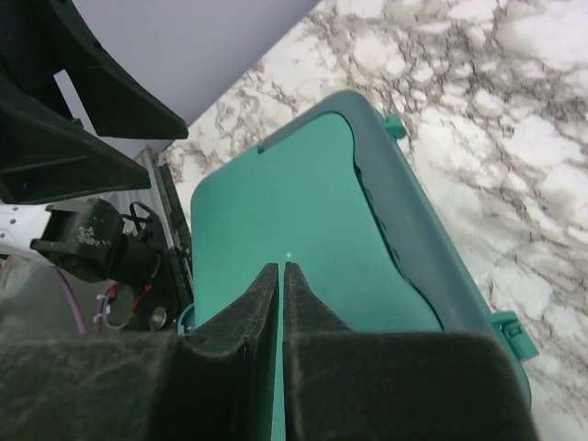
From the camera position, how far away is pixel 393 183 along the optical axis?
7.38 inches

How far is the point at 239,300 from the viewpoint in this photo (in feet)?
0.33

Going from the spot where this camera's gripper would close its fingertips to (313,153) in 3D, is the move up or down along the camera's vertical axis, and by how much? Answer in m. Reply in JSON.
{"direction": "up", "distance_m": 0.063}

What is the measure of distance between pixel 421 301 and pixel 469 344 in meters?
0.13

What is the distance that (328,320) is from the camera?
8.5 cm

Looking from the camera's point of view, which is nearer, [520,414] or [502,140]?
[520,414]

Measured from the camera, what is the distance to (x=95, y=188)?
0.727 feet

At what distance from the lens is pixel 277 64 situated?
58.6 centimetres

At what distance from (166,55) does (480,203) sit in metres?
0.55

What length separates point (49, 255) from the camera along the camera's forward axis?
0.40 metres

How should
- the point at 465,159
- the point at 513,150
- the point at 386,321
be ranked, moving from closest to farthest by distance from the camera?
the point at 386,321, the point at 513,150, the point at 465,159

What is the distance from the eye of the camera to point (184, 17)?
584 millimetres

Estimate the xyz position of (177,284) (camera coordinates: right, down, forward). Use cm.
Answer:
(-15.7, 8.2, 47.7)

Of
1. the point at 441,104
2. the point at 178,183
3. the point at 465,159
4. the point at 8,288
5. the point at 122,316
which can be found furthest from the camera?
the point at 8,288

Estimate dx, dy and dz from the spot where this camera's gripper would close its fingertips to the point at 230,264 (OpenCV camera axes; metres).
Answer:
(-0.035, 0.006, 0.075)

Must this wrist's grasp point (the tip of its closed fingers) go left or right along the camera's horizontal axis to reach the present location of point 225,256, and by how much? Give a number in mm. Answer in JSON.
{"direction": "left", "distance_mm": 39}

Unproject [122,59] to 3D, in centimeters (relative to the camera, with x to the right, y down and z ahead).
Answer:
(-28.5, -26.8, 58.7)

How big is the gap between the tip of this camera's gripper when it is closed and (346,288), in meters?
0.04

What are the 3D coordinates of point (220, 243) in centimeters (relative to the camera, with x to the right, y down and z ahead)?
(-5.0, 1.4, 23.7)

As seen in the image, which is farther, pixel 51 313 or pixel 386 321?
pixel 51 313

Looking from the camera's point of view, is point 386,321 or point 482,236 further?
point 482,236

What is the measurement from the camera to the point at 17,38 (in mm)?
213

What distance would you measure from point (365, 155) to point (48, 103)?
215 mm

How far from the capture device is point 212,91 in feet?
2.23

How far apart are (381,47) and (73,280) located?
61.7 centimetres

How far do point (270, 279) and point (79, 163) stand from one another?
158mm

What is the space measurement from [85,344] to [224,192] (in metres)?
0.23
